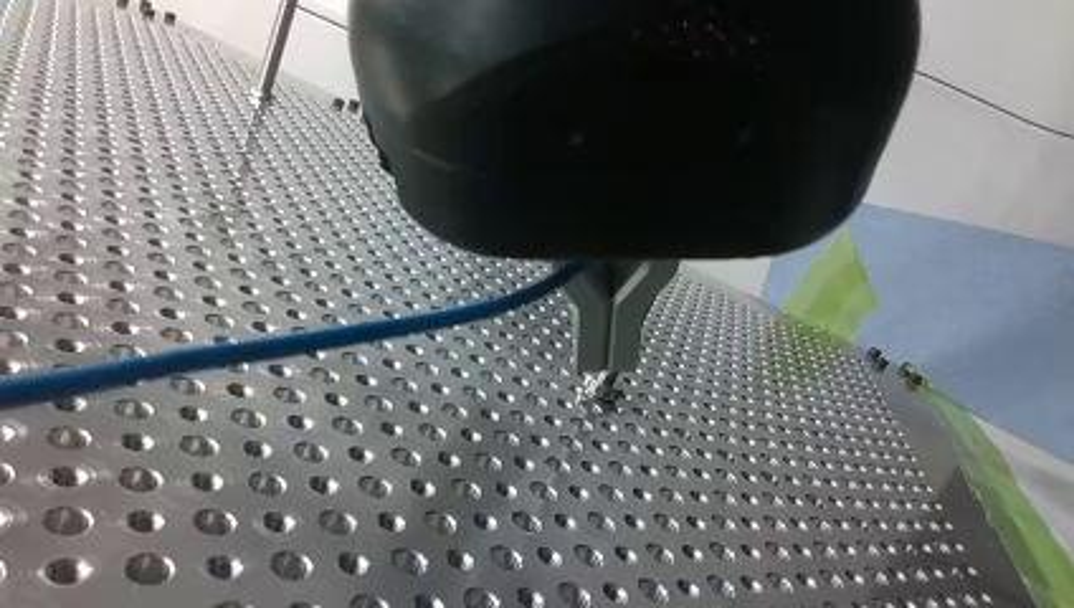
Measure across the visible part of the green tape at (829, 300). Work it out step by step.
Physical size ≈ 6.9 cm
Edge pixels: (808, 266), (871, 310)
Size in pixels = sqrt((871 - 808)^2 + (310 - 266)^2) = 77 px
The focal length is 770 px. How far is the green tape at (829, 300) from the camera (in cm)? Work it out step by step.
Depth = focal length * physical size / size in pixels = 770 * 6.9 / 77 = 69.0 cm
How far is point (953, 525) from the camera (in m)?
0.364
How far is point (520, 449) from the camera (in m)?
0.258
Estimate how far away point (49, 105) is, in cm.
37.8
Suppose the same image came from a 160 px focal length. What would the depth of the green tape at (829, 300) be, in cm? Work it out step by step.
Depth = focal length * physical size / size in pixels = 160 * 6.9 / 77 = 14.3 cm
